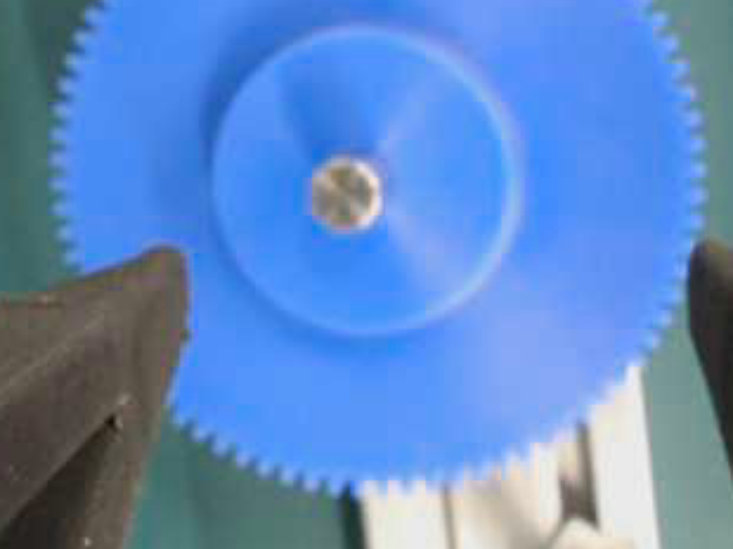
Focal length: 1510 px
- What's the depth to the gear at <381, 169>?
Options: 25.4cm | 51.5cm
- 25.4cm
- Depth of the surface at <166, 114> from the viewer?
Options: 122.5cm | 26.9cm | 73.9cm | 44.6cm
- 26.9cm
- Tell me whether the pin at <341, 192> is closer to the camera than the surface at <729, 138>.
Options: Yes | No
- Yes
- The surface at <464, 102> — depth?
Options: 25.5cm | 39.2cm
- 25.5cm
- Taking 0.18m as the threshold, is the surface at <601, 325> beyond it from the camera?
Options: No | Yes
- Yes
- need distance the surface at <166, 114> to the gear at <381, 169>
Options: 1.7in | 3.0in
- 1.7in
